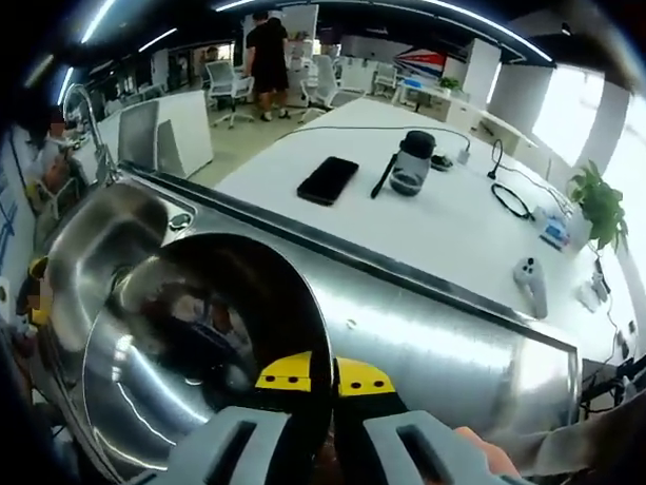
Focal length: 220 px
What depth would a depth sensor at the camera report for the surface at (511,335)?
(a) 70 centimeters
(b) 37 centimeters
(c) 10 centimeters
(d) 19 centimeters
d

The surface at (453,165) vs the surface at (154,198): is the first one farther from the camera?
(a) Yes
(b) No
a

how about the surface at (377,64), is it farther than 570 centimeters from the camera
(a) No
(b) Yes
a

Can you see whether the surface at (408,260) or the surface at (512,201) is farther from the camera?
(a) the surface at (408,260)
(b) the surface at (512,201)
b

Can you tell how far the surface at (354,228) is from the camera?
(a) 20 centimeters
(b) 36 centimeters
b

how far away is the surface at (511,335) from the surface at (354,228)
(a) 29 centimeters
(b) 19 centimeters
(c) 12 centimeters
a

